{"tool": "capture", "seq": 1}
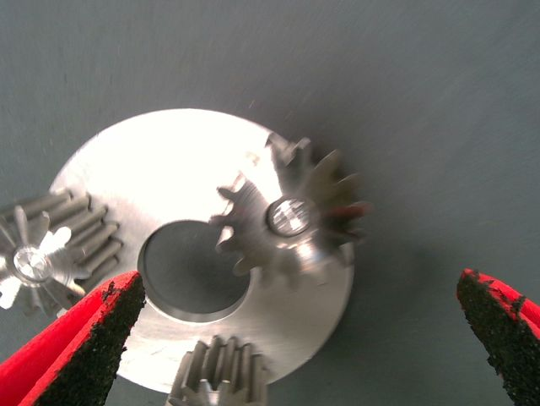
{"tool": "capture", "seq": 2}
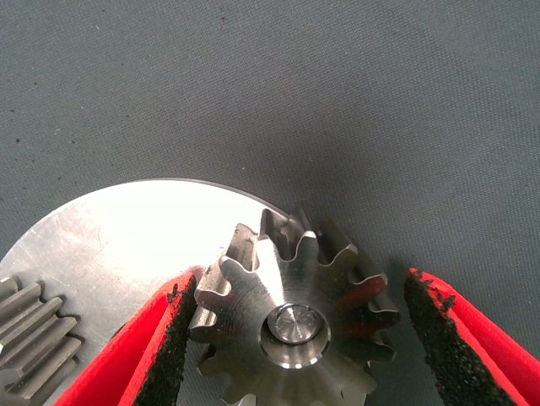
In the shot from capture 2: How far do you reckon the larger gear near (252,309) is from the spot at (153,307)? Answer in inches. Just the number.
1.0
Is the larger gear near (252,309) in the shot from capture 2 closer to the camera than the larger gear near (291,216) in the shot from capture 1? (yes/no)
Yes.
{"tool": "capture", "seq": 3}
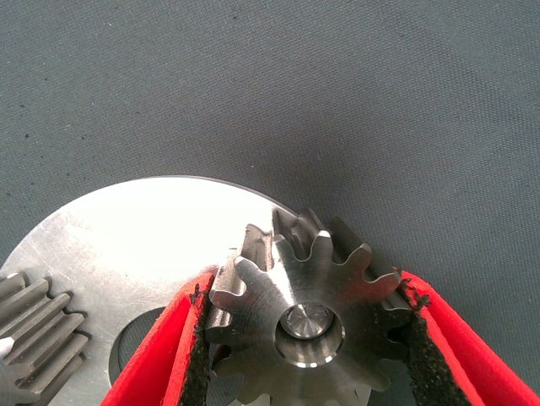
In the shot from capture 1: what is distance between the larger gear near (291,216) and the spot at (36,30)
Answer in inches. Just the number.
4.5
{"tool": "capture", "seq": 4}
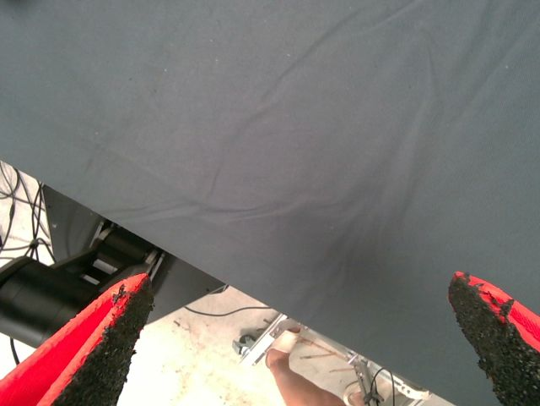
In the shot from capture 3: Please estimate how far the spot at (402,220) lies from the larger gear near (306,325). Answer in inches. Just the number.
2.1
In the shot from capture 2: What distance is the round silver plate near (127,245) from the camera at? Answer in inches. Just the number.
3.9
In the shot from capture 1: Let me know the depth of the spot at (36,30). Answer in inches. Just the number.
4.6
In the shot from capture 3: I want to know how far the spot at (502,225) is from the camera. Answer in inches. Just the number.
4.4
